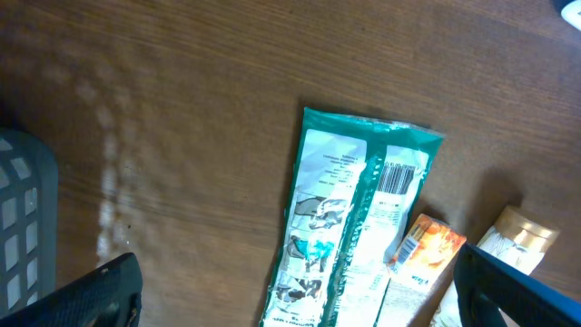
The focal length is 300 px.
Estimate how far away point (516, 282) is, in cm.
6.5
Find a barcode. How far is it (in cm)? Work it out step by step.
Location: (396, 178)
Opposite edges: (392, 193), (400, 163)
Span in pixels = √((400 - 392)² + (193 - 163)²) = 31 px
Physical span ≈ 3.1 cm
Depth = focal length · physical span / span in pixels = 300 · 3.1 / 31 = 30.0 cm
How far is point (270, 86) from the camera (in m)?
0.28
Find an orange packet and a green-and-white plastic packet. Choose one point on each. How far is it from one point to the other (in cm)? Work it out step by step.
Orange packet: pixel (430, 245), depth ≈ 29.6 cm
Green-and-white plastic packet: pixel (364, 157), depth ≈ 28.1 cm
Gap in the image plane ≈ 11.4 cm
Depth gap = 29.6 - 28.1 = 1.5 cm
Straight-line distance = √(gap in the image plane² + depth gap²) = √(11.4² + 1.5²) = 11.5 cm
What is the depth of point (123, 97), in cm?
27.5
